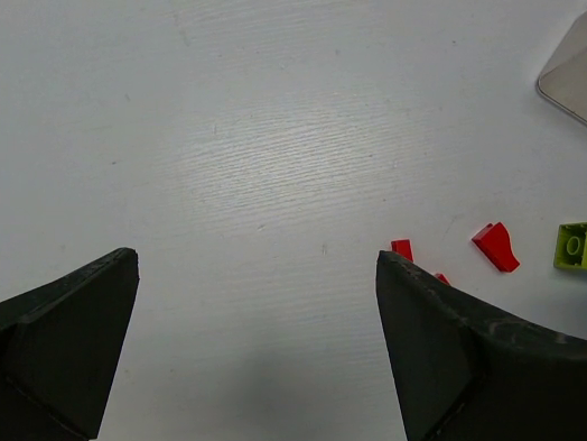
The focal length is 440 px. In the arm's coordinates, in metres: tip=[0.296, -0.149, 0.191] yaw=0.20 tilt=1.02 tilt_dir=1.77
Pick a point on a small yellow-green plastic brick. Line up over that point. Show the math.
Small yellow-green plastic brick: pixel (586, 245)
Where the gripper would land: (263, 266)
Gap right in the picture ≈ 0.216 m
Gap up in the picture ≈ 0.015 m
Picture right, in the arm's axes = (cos(yaw), sin(yaw)) = (cos(0.20), sin(0.20)) = (0.980, 0.199)
Picture up, in the arm's axes = (-sin(yaw), cos(yaw)) = (-0.199, 0.980)
Move = gap right * picture right + gap up * picture up = 0.216 * (0.980, 0.199) + 0.015 * (-0.199, 0.980) = (0.209, 0.058) m
New position = tip + move = (0.296, -0.149) + (0.209, 0.058) = (0.505, -0.091) m
Distance to move = sqrt(0.209^2 + 0.058^2) = 0.217 m
Lined up before the move (within 0.02 m)? 0.217 >= 0.02, so no
